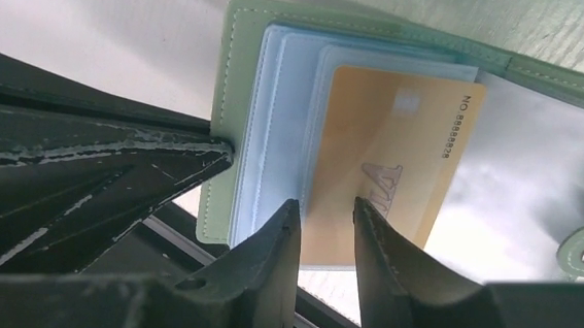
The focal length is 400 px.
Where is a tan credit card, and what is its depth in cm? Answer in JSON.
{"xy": [397, 128], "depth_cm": 14.1}
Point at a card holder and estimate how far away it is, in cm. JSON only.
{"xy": [252, 17], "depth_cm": 11.7}
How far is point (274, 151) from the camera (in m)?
0.14
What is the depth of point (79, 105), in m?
0.10
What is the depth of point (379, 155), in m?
0.14
